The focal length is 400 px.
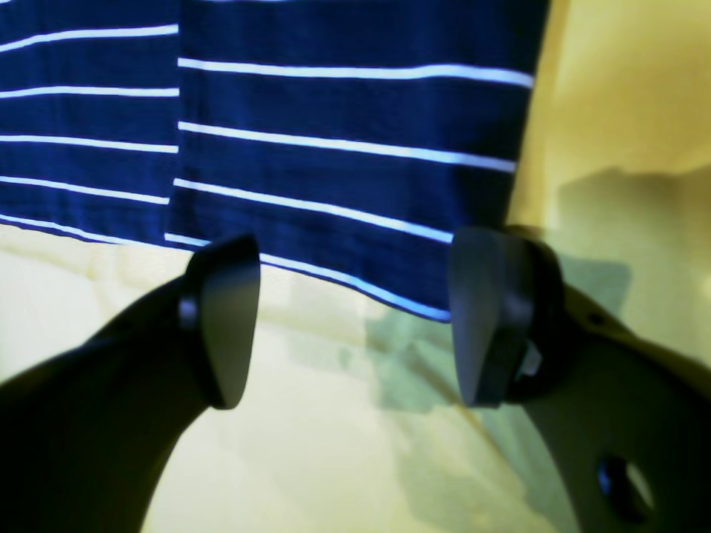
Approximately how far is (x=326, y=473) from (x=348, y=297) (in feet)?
0.339

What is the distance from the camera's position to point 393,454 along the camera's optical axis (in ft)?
0.610

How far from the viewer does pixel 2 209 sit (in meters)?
0.267

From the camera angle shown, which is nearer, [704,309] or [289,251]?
[704,309]

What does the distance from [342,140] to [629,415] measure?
0.122 m

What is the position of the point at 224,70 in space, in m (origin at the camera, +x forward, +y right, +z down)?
(0.165, -0.053, -0.080)

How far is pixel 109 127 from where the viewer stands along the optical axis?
20.4cm

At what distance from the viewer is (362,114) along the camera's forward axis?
0.144m

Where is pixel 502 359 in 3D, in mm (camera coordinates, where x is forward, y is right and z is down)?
(76, 28, 18)

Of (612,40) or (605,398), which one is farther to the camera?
(612,40)

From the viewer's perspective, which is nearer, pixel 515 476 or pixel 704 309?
pixel 704 309

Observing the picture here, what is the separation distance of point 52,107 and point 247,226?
0.140 meters

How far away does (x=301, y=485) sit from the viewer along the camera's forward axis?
0.222 metres

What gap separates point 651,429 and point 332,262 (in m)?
0.123

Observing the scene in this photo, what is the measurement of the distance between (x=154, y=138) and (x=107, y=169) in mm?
41

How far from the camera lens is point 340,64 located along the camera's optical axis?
0.143 metres

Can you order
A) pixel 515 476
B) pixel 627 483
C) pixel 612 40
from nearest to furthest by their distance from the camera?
pixel 627 483 < pixel 612 40 < pixel 515 476

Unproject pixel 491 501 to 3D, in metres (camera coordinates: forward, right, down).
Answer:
(0.170, 0.058, 0.101)

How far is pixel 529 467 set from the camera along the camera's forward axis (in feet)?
0.514

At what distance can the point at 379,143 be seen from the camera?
0.144 m

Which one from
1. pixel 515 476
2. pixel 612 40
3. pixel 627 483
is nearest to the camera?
pixel 627 483

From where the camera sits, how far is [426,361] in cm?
16.4

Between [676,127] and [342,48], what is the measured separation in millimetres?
106
